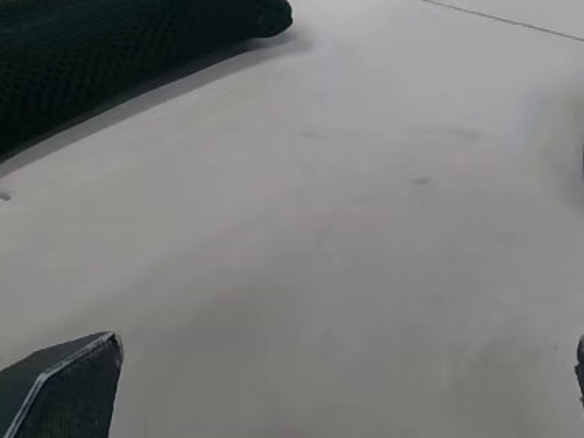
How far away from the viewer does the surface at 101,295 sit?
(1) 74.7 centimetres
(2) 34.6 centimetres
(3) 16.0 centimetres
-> 3
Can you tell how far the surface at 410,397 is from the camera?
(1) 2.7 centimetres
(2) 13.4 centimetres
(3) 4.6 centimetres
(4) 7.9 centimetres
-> 2
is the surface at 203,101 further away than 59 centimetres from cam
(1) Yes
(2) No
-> 2
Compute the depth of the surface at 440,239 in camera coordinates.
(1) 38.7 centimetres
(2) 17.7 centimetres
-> 2
